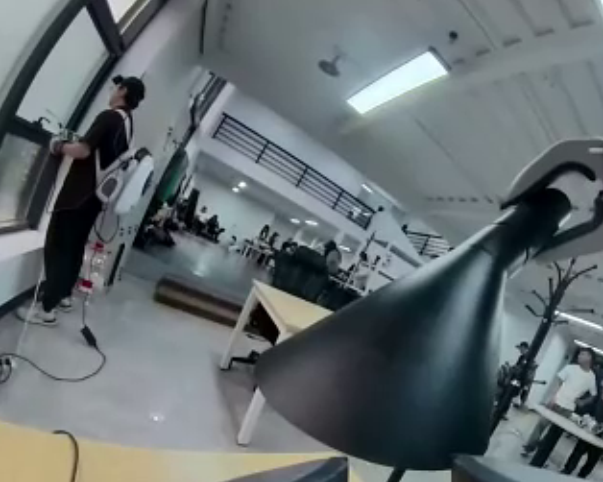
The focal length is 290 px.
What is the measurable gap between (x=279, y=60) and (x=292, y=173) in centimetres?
249.9

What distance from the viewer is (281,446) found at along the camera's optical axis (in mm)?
1475

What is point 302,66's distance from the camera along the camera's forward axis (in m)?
3.112

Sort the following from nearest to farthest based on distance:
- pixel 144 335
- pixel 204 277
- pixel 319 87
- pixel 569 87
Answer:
1. pixel 569 87
2. pixel 144 335
3. pixel 319 87
4. pixel 204 277

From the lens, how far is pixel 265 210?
6019 mm

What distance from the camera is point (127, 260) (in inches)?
137.57

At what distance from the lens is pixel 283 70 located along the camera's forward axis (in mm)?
3354

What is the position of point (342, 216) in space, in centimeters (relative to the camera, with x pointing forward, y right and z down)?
(539.5, 73.5, -46.8)

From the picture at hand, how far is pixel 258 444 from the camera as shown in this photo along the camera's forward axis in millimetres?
1424

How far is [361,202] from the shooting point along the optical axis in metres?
5.483

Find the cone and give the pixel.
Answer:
[398, 373]

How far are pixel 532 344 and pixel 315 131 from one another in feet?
12.412

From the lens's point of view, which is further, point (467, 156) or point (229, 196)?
point (229, 196)

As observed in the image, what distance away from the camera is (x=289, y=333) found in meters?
1.374

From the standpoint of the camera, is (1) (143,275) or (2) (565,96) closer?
(2) (565,96)

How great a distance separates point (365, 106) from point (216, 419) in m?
2.630

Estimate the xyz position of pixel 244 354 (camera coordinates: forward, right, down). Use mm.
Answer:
(2587, -554, 1002)

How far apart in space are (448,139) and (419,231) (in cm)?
235.2
